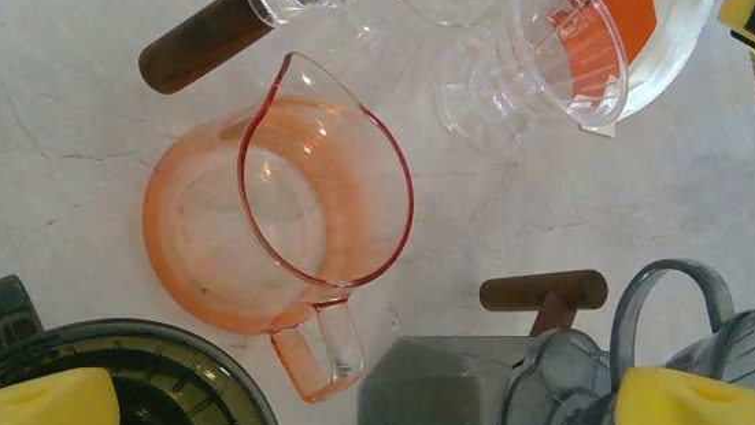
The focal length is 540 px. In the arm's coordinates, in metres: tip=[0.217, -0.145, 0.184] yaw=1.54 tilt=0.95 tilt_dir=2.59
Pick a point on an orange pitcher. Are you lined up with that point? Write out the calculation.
Orange pitcher: at (277, 211)
Where the gripper would land if lowered vertically: (186, 391)
Gap right in the image ≈ 0.059 m
Gap up in the image ≈ 0.086 m
Image right, in the arm's axes = (cos(yaw), sin(yaw)) = (cos(1.54), sin(1.54)) = (0.031, 1.000)
Image up, in the arm's axes = (-sin(yaw), cos(yaw)) = (-1.000, 0.031)
Move = gap right × image right + gap up × image up = 0.059 × (0.031, 1.000) + 0.086 × (-1.000, 0.031) = (-0.084, 0.062) m
Target = tip + move = (0.217, -0.145) + (-0.084, 0.062) = (0.133, -0.083) m
Distance to move = √((-0.084)² + 0.062²) = 0.104 m
Lined up (within 0.02 m)? 0.104 ≥ 0.02, so no
